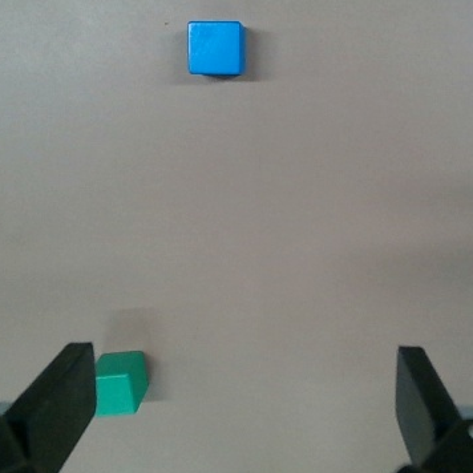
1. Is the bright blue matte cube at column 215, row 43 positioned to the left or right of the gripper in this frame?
left
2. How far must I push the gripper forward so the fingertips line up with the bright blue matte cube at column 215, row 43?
roughly 0.337 metres
